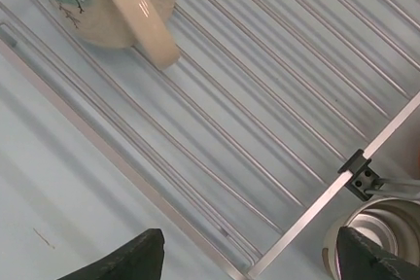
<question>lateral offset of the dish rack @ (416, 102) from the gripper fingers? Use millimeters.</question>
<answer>right 115 millimeters</answer>
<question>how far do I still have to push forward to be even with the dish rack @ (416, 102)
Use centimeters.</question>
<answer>13.3 centimeters</answer>
